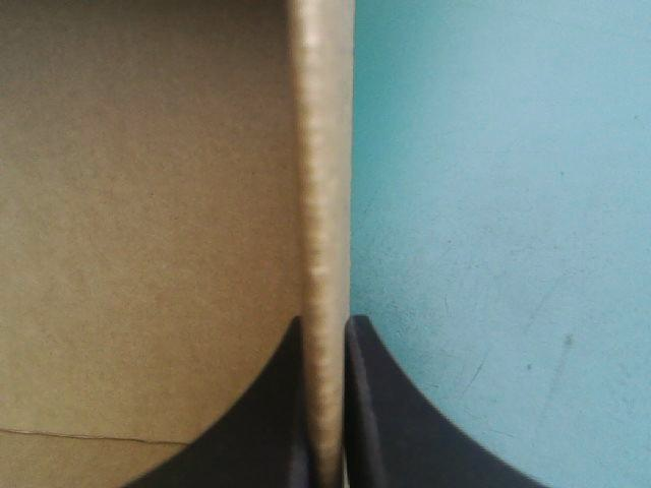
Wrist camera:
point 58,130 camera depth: 17.3 centimetres
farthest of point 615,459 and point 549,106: Point 549,106
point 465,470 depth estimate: 6.3 centimetres
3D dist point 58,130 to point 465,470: 16.7 centimetres
